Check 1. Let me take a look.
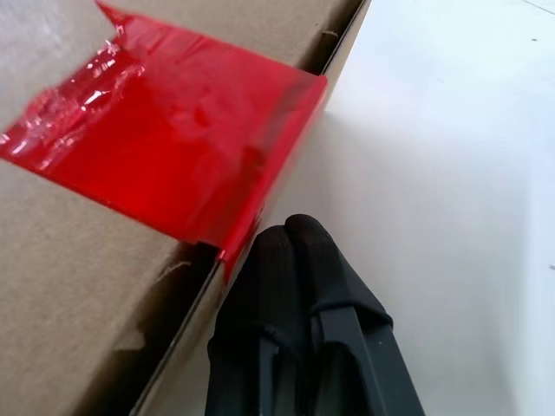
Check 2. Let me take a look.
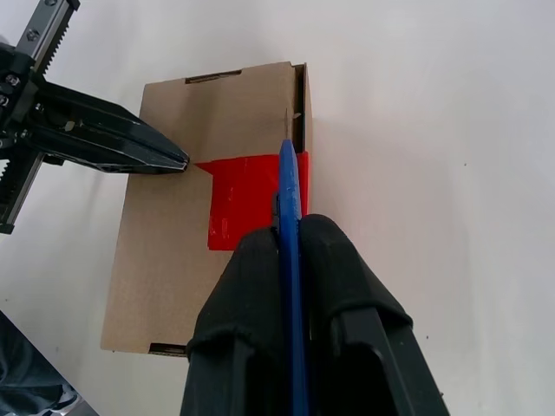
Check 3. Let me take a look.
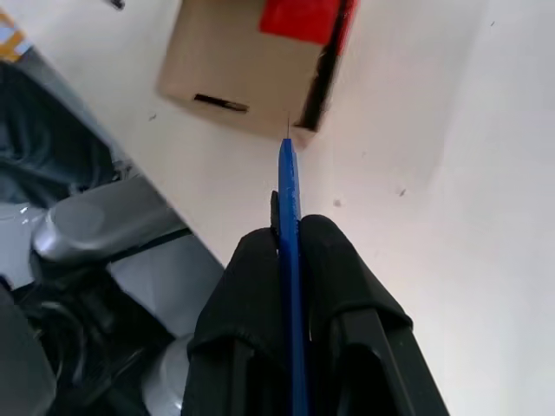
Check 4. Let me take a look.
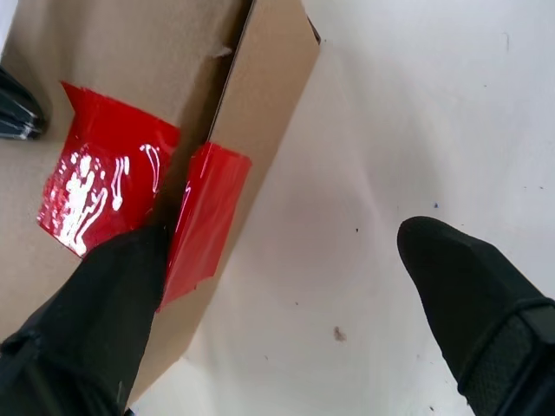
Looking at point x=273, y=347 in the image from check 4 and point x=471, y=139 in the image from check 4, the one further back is point x=273, y=347 in the image from check 4.
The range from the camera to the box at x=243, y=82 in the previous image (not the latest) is 19.2 centimeters.
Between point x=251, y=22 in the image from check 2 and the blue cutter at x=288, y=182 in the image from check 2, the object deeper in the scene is point x=251, y=22 in the image from check 2.
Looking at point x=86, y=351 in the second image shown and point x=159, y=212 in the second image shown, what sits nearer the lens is point x=159, y=212 in the second image shown.
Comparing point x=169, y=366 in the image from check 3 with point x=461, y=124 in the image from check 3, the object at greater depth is point x=169, y=366 in the image from check 3.
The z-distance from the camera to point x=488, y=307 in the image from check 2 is 16.8 centimeters.
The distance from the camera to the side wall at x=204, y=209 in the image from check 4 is 9.3 centimeters.
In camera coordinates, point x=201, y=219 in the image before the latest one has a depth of 25.9 centimeters.
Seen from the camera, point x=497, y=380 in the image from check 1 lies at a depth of 9.6 centimeters.
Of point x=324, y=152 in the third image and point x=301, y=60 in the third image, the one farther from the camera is point x=324, y=152 in the third image.
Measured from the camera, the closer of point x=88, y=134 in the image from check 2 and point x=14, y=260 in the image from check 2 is point x=88, y=134 in the image from check 2.
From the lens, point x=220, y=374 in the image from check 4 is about 15.4 centimeters away.
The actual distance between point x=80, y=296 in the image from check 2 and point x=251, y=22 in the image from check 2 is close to 24.4 centimeters.
